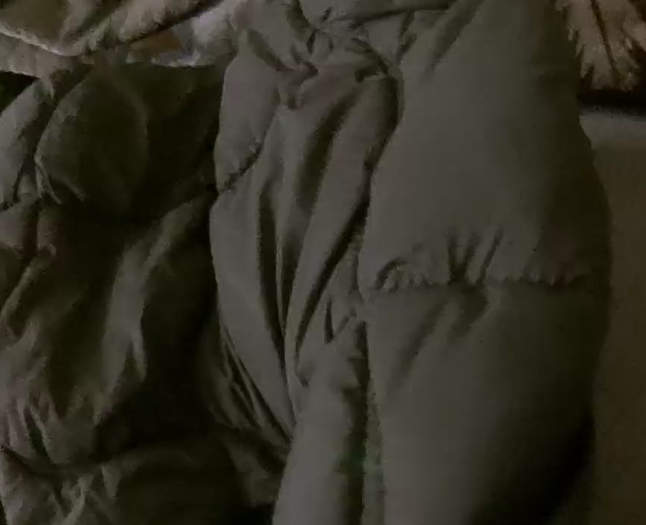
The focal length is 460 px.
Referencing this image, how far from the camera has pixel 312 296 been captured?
0.342ft

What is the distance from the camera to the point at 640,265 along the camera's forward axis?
0.19 metres

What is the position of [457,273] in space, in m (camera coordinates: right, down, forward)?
(0.023, 0.002, 0.076)

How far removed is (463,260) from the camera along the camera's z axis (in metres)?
0.08

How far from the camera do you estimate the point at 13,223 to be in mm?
184

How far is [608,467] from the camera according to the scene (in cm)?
15.2

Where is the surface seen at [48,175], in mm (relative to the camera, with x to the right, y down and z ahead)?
(-126, -45, 186)

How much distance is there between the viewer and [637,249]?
0.623ft

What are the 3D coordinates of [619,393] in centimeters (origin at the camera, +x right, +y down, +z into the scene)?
(12.8, 5.3, 16.6)

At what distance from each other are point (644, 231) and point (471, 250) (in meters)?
0.17

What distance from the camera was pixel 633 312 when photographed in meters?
0.18

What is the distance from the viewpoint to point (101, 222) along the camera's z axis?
0.19 metres

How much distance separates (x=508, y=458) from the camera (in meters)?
0.06
